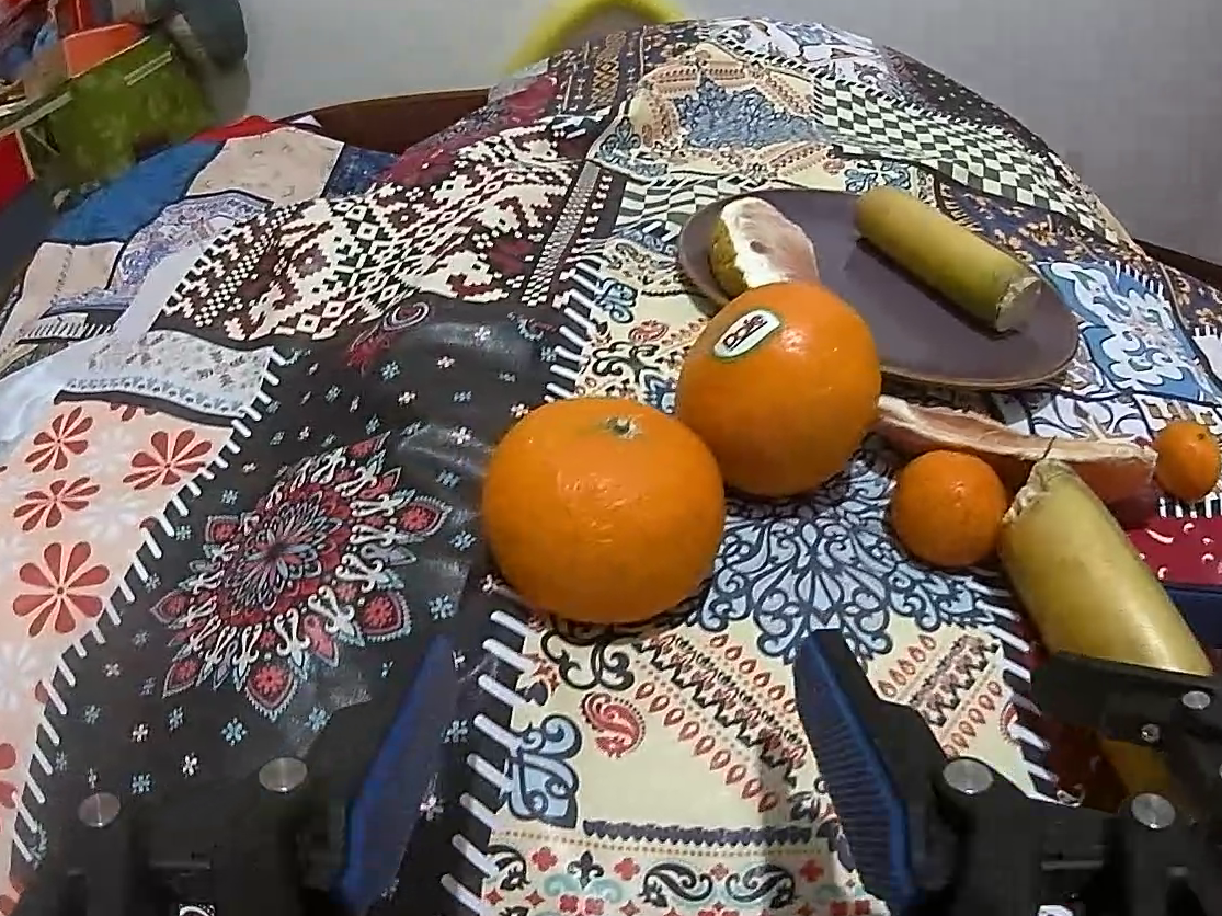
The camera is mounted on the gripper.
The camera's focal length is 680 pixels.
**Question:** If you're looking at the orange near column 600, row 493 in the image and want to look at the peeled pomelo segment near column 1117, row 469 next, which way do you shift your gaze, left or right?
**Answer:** right

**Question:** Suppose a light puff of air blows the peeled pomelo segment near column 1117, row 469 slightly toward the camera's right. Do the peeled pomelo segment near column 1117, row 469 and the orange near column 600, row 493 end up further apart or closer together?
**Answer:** further apart

